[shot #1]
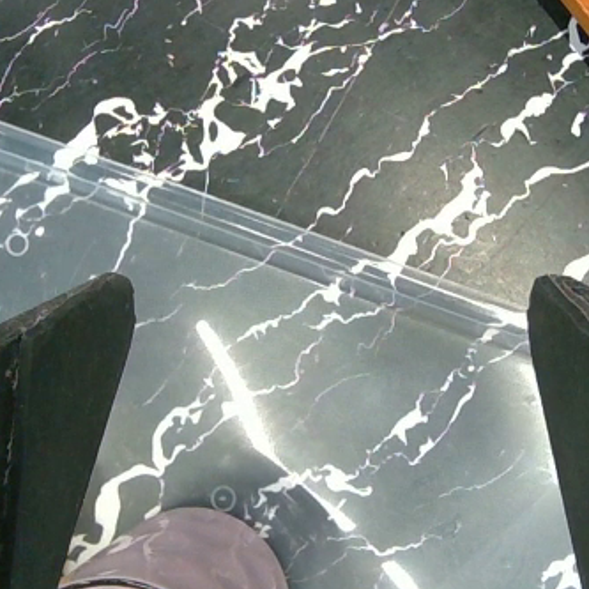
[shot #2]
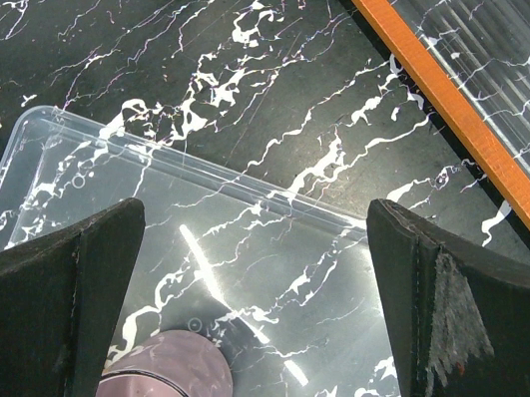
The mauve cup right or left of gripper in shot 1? left
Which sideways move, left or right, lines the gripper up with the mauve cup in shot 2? left
